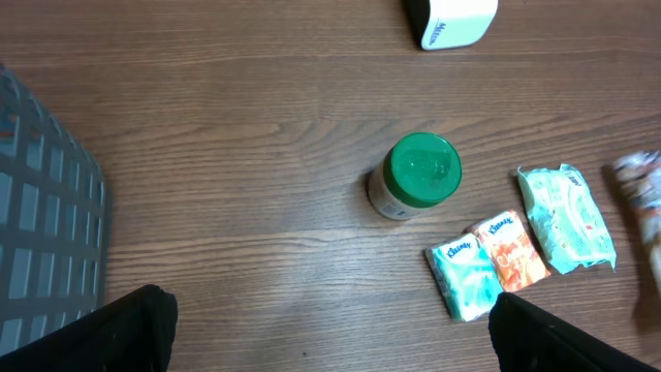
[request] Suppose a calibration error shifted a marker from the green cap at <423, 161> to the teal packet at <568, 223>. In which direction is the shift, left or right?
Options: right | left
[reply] right
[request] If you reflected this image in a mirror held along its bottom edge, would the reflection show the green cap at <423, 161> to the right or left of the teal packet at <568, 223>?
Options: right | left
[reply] left
